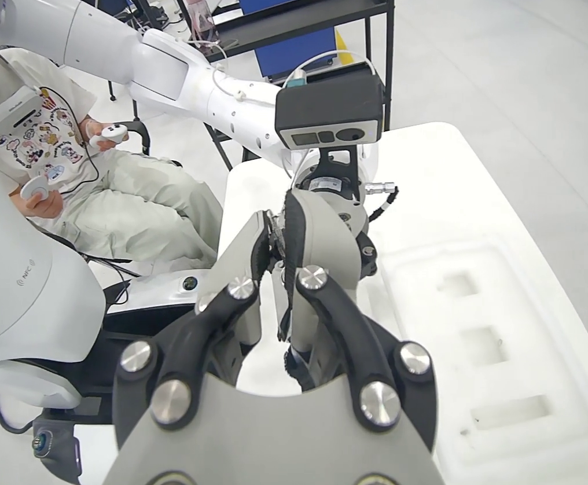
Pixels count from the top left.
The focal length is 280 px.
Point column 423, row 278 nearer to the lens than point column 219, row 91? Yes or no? No.
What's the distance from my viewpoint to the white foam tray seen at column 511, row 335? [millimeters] 390
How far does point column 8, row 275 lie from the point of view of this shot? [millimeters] 334
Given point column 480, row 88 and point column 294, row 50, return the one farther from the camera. point column 294, row 50
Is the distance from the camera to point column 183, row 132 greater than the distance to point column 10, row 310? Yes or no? Yes.
